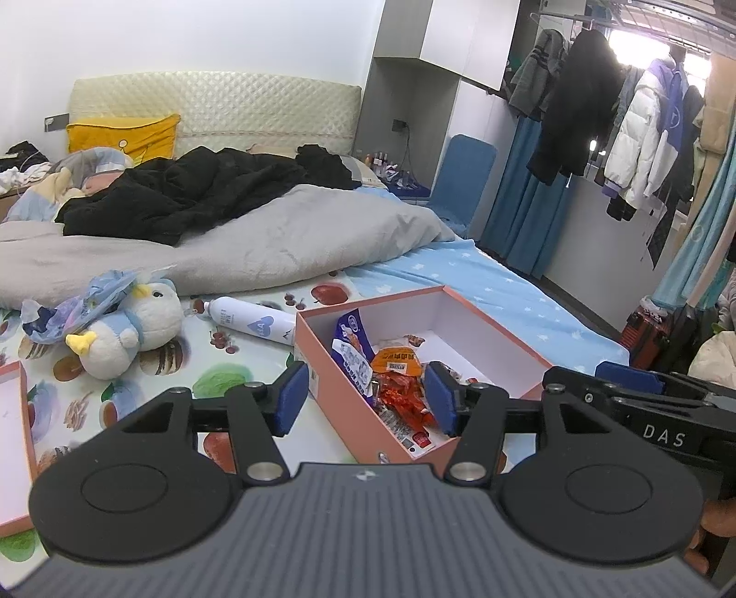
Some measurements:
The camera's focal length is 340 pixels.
Query: Let me know whether the spot at <314, 558> is farther from the camera than 6 cm. Reply YES or NO.
Result: NO
Query: Tell which is farther away: the spot at <145, 112> or the spot at <446, 165>.
Result: spot at <446, 165>
Query: Of the spot at <604, 160> and the spot at <624, 134>, which is a longer way from the camera?
Result: spot at <604, 160>
Query: I want to know how far the spot at <129, 66> is from the camera. (in centimetres)
Result: 124.7
Query: Judge whether the spot at <170, 385> lies more than 30 cm away from the camera. Reply YES or NO.
Result: YES
Query: How far are the spot at <145, 112> and the spot at <314, 558> from each other? (in centimetres)
Result: 204.0
Query: How far apart are the spot at <170, 385> and the spot at <446, 165> in real space, point to point? (in centimetres)
Result: 200.1
Query: Not the pixel distance, the real one: how far is the spot at <604, 160> from the spot at <624, 134>? (in centimetres)
Result: 20.6
